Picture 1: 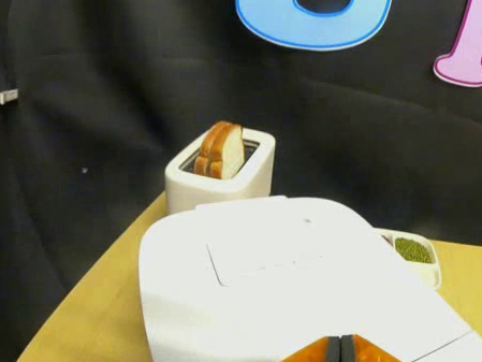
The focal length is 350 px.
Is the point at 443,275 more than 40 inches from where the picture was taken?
No
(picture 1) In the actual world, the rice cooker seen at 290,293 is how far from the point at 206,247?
3.5 inches
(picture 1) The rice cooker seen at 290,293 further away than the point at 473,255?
No
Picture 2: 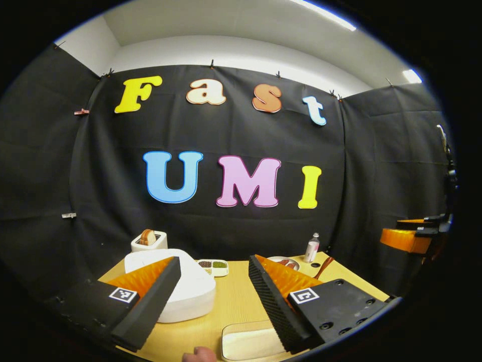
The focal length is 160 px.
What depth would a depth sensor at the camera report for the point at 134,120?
28.7 inches
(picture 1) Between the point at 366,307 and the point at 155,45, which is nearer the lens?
The point at 366,307
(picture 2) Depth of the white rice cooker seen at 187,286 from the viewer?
12.1 inches
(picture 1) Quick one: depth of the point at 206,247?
11.6 inches
